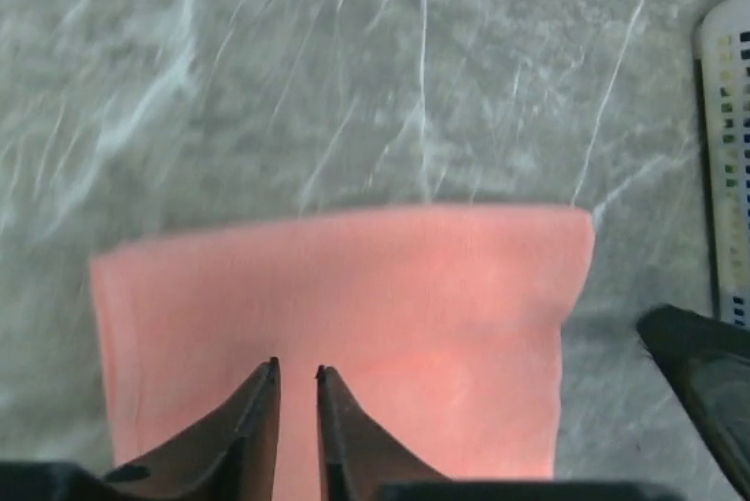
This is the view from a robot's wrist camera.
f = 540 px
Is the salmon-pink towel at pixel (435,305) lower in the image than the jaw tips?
No.
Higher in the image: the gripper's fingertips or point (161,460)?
In the image, the gripper's fingertips appear higher than point (161,460).
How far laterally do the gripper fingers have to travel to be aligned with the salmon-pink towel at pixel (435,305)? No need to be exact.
I'd say 6 cm to the right.
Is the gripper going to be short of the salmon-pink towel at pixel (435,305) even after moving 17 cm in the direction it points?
no
